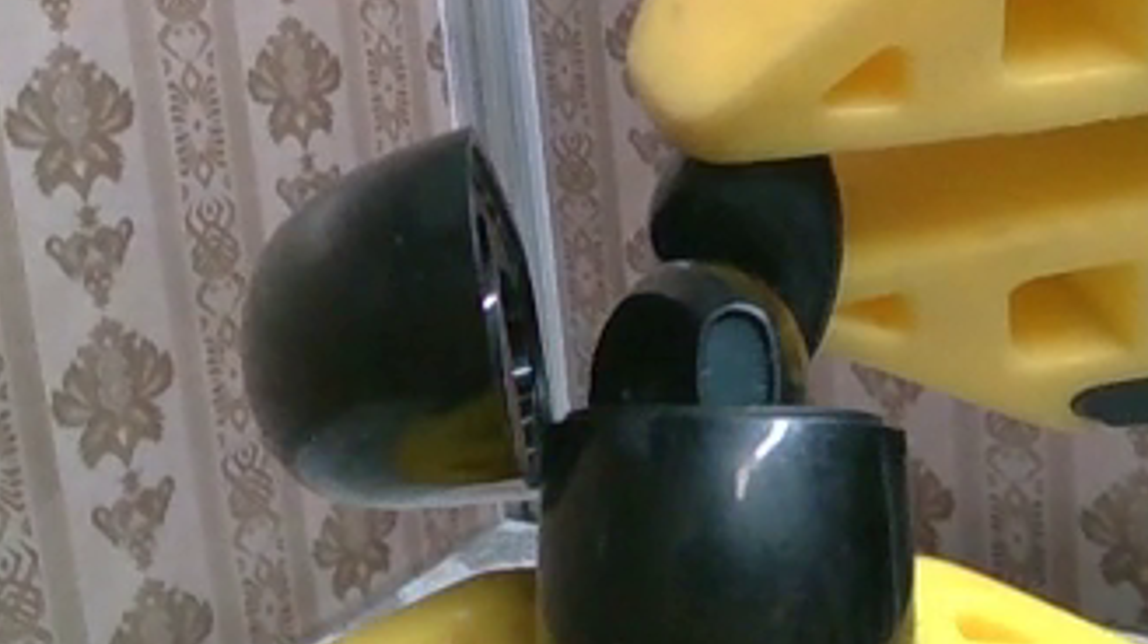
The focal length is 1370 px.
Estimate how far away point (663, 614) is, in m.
0.07
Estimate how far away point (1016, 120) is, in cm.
9.2
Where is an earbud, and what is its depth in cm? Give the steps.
Pixel: (747, 236)
Endpoints: (656, 257), (841, 257)
Size in the image = 841 - 656 = 185 px
Physical size ≈ 1.3 cm
Depth = focal length · physical size / size in the image = 1370 · 1.3 / 185 = 9.6 cm
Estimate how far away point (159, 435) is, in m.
0.69
